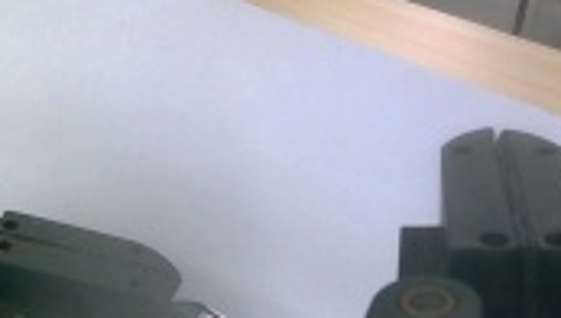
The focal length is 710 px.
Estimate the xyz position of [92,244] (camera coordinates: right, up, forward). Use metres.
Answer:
(-0.040, -0.019, 0.170)

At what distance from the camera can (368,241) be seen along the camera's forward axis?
0.24 m

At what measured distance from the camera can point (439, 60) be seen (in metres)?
0.39

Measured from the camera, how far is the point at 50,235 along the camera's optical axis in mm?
167

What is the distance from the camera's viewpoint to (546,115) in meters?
0.30

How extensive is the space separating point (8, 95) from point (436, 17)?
238mm

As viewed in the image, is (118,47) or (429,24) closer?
(118,47)

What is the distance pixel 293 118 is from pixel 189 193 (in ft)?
0.20

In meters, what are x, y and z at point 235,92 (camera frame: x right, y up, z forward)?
(-0.018, 0.029, 0.323)

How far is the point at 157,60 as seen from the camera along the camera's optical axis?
0.35 metres

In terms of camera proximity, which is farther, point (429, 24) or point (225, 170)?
point (429, 24)

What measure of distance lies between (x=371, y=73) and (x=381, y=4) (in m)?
0.12

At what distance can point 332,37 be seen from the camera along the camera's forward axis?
36.1 centimetres

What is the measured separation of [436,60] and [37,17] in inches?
8.03

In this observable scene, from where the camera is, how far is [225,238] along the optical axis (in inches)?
9.78

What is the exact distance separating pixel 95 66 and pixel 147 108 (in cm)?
4.4

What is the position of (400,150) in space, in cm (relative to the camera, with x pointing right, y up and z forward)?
(4.9, 0.3, 28.3)

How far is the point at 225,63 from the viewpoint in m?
0.34

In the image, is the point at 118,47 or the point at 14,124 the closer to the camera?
the point at 14,124

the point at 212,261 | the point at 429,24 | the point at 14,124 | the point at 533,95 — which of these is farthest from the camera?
the point at 429,24

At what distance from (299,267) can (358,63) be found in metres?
0.14

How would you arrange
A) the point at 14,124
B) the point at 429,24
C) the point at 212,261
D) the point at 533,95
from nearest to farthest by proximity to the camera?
the point at 212,261, the point at 14,124, the point at 533,95, the point at 429,24

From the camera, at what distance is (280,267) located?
0.776 ft
